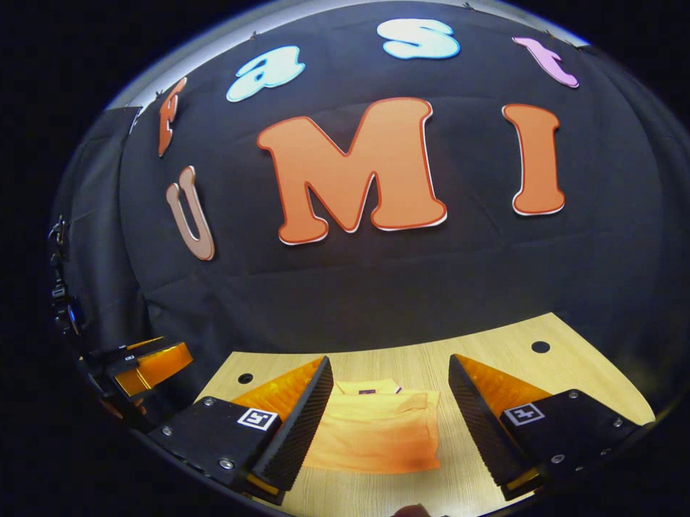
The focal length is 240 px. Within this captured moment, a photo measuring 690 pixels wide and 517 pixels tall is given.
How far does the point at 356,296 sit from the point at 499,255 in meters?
0.356

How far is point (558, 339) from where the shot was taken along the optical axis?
0.367 meters

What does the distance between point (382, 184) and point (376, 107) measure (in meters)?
0.191

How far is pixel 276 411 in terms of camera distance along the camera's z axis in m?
0.082

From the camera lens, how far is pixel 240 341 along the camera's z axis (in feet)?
2.272

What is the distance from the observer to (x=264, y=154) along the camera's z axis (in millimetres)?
438

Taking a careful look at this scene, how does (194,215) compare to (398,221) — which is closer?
(398,221)

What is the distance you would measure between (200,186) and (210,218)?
4.08 inches

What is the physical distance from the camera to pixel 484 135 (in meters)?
0.346

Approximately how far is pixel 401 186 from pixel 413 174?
0.119ft

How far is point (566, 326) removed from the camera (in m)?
0.391

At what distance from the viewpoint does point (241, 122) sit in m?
0.413

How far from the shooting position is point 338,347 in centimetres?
62.0

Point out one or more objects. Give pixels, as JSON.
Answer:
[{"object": "light wooden table", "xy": [569, 373]}]

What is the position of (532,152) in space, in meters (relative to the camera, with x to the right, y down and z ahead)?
(0.394, -0.276, 0.329)

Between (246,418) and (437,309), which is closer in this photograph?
(246,418)

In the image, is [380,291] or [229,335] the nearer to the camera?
[380,291]

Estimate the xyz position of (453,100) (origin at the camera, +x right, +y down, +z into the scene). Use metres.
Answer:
(0.203, -0.380, 0.330)
